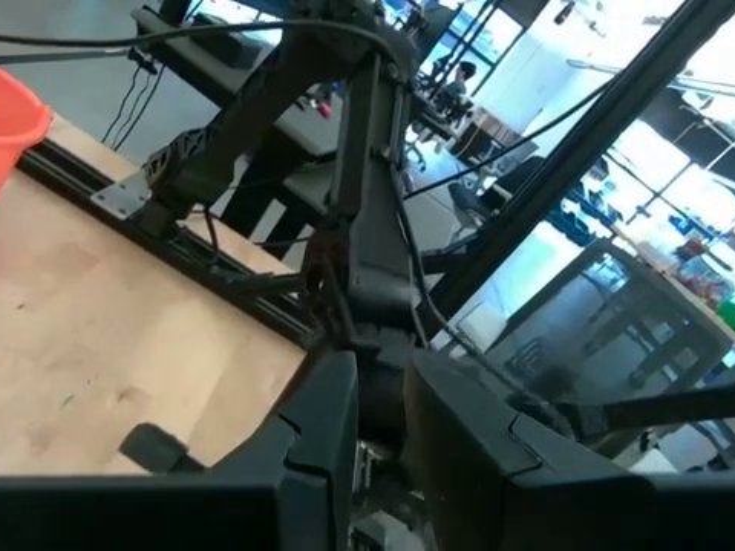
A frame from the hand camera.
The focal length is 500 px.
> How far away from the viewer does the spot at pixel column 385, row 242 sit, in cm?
34 cm
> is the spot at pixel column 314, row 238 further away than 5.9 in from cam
yes
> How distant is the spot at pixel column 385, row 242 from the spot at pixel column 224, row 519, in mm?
311 mm
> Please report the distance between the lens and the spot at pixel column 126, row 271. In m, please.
0.57 m
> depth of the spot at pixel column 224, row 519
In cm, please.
3 cm
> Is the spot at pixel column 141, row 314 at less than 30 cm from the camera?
no
